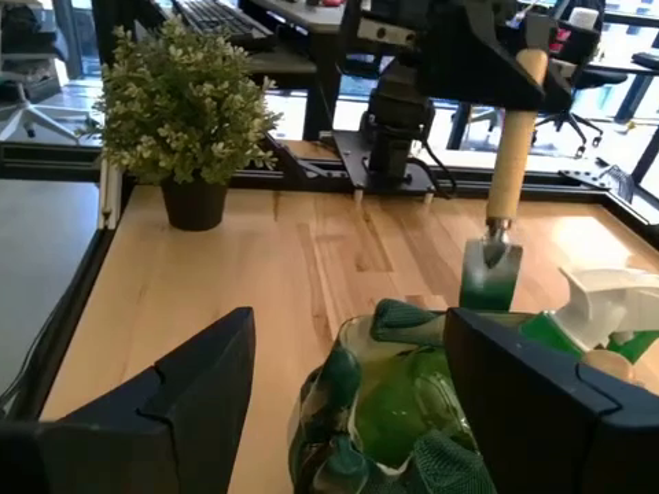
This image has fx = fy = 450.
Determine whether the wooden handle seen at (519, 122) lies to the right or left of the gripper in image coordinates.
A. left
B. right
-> B
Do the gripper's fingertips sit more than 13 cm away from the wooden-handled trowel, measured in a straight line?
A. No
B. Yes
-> B
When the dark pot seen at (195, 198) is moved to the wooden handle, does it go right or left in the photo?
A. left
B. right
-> B
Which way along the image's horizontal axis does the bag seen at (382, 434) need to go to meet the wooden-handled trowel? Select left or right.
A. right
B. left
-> A
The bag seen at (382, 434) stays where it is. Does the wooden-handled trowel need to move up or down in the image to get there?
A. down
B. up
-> A
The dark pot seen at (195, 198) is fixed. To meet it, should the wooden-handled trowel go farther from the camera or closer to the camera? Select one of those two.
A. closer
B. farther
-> B
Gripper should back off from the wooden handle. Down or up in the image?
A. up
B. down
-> B
